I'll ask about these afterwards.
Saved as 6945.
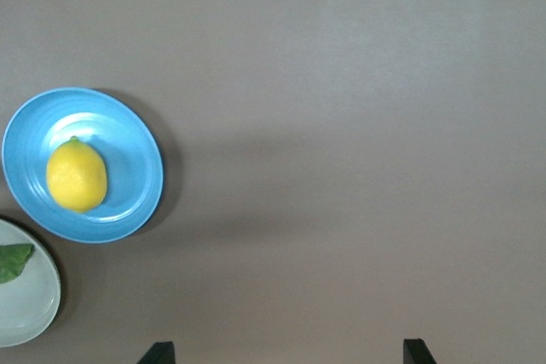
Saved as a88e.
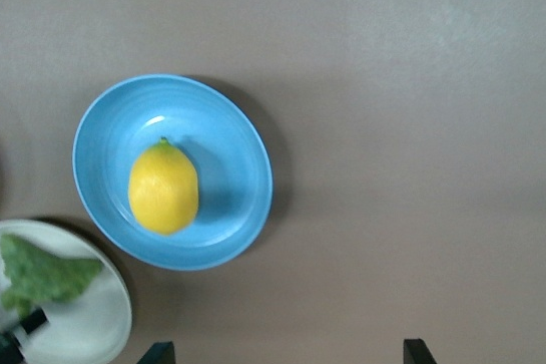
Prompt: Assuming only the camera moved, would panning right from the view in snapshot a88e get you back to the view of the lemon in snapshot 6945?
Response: Yes.

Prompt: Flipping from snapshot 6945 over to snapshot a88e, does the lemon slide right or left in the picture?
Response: Right.

